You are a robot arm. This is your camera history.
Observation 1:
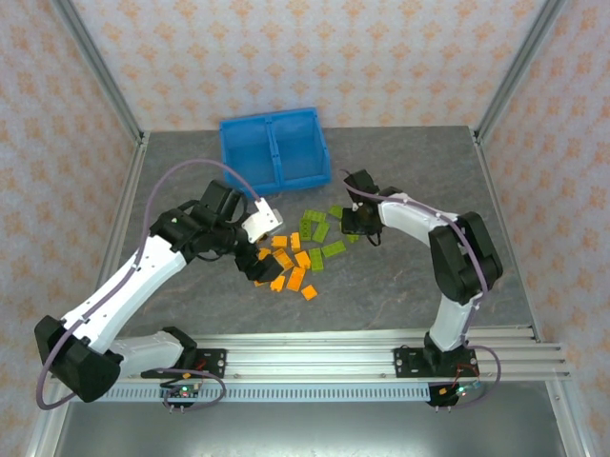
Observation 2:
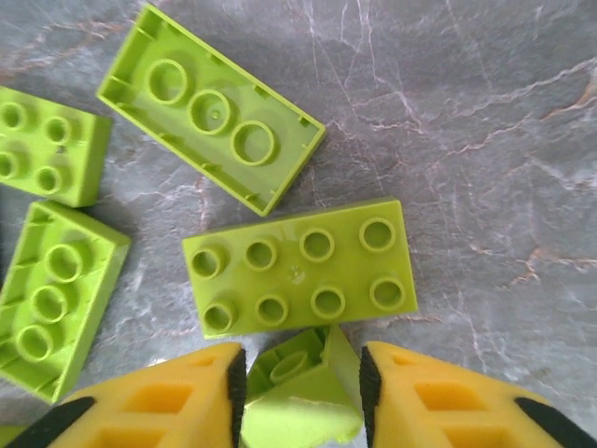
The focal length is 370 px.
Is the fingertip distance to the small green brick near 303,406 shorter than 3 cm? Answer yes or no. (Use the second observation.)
yes
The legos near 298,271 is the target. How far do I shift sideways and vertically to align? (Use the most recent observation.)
left 0.1 cm / up 1.5 cm
